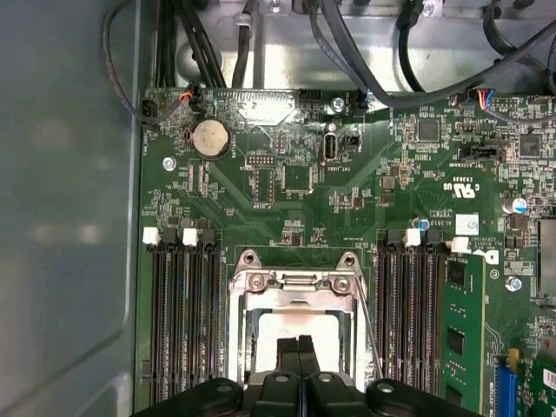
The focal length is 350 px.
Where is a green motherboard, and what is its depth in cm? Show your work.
Position in the image: (437, 191)
Endpoints: (138, 248), (550, 256)
Size in pixels = sqrt((550 - 138)**2 + (256 - 248)**2) = 412 px
True size ~ 22.7 cm
Distance from the camera = focal length * true size / size in pixels = 350 * 22.7 / 412 = 19.3 cm
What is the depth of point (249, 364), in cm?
18.7
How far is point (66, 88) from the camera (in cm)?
12.9
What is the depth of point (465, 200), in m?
0.193
